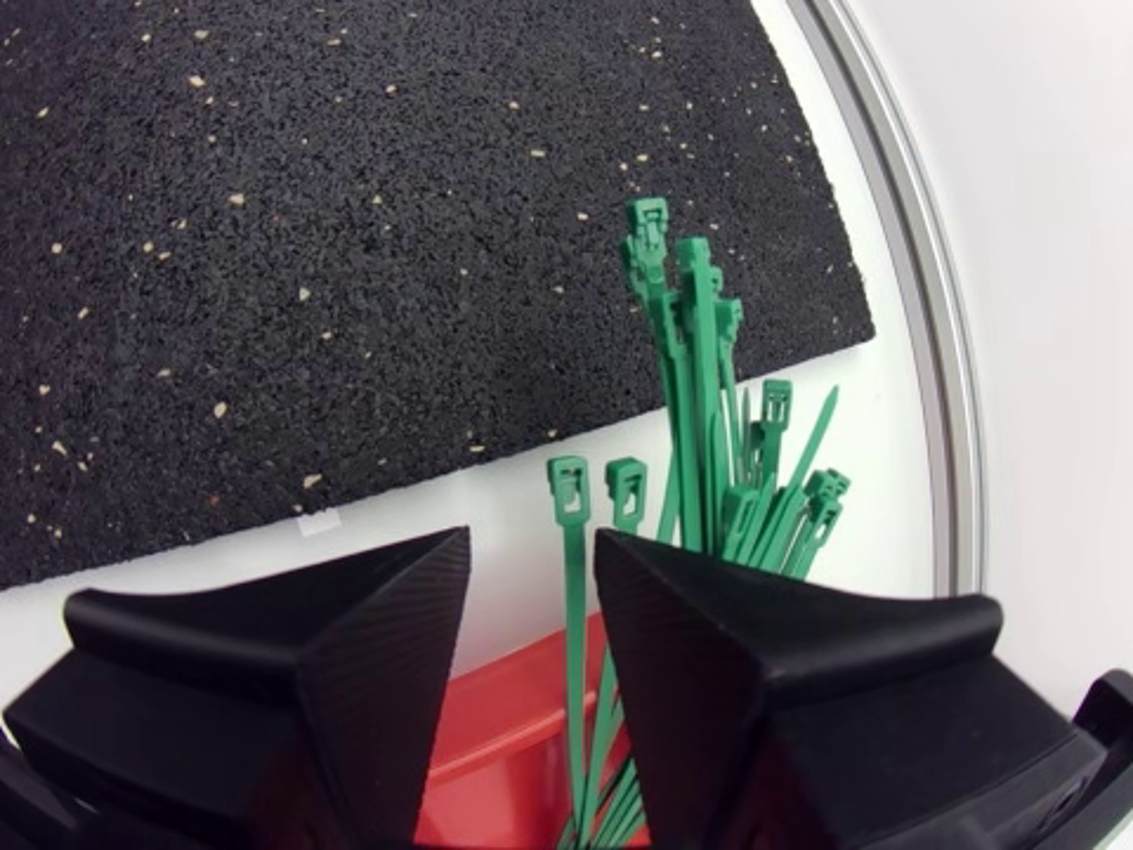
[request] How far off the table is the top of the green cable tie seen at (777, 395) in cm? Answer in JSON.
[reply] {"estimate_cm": 9.5}
